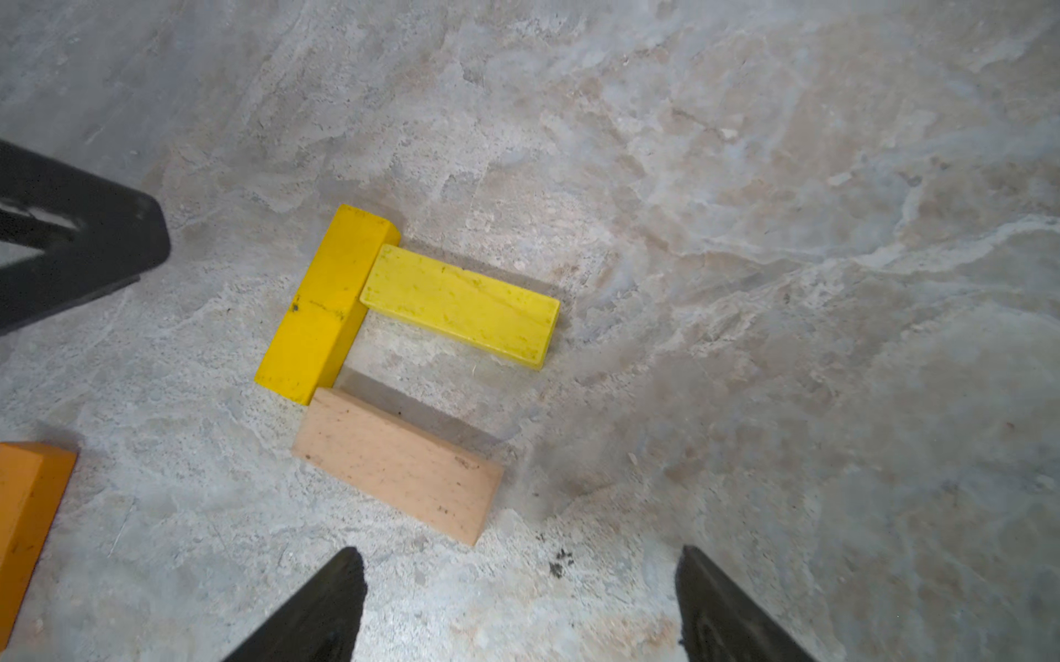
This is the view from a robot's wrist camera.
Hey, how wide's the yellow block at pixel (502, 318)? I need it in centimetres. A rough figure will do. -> 3 centimetres
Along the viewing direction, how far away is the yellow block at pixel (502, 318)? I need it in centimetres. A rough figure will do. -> 17 centimetres
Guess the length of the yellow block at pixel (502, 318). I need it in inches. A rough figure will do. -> 4 inches
